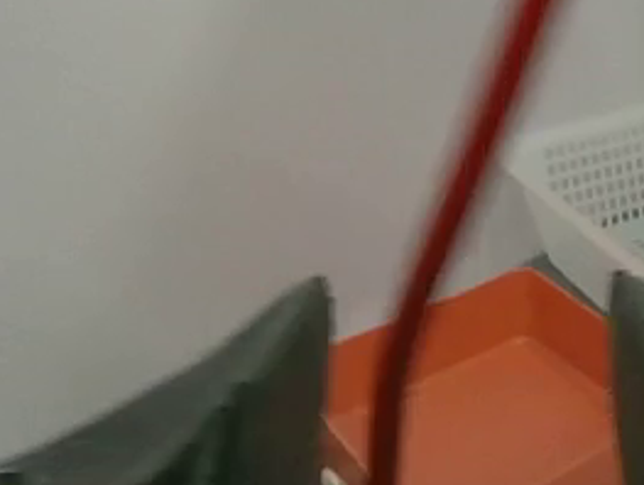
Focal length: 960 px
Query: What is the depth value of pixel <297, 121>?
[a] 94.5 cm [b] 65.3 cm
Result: b
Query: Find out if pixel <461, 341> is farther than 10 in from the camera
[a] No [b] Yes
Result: b
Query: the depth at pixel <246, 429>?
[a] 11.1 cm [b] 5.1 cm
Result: a
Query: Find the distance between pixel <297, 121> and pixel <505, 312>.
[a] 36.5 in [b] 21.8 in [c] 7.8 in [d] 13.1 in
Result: c
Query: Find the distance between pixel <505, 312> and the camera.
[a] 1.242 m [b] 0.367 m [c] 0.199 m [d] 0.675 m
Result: d
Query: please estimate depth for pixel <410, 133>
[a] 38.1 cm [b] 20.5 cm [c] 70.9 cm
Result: c
